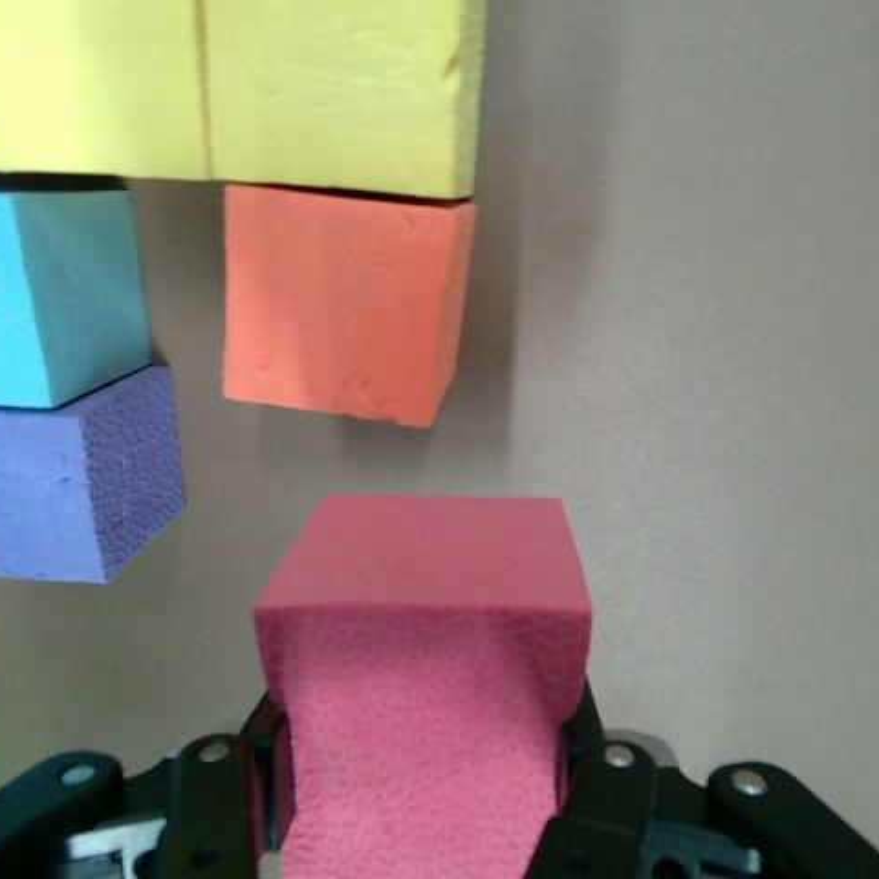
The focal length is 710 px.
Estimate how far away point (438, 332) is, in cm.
19.0
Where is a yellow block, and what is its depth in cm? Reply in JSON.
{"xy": [330, 92], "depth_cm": 17.0}
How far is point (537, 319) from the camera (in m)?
0.243
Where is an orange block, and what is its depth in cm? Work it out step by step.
Location: (347, 284)
Endpoints: (334, 412), (351, 197)
Size in the image = sqrt((351 - 334)**2 + (412 - 197)**2) = 216 px
Real size ~ 5.8 cm
Distance = focal length * real size / size in the image = 710 * 5.8 / 216 = 19.1 cm
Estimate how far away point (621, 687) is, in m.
0.294
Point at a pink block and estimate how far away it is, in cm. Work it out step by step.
Location: (423, 623)
Endpoints: (270, 687), (581, 687)
Size in the image = 581 - 270 = 311 px
Real size ~ 5.6 cm
Distance = focal length * real size / size in the image = 710 * 5.6 / 311 = 12.8 cm
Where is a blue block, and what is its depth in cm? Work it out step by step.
Location: (17, 301)
Endpoints: (19, 193), (19, 405)
Size in the image = 405 - 193 = 212 px
Real size ~ 5.9 cm
Distance = focal length * real size / size in the image = 710 * 5.9 / 212 = 19.8 cm
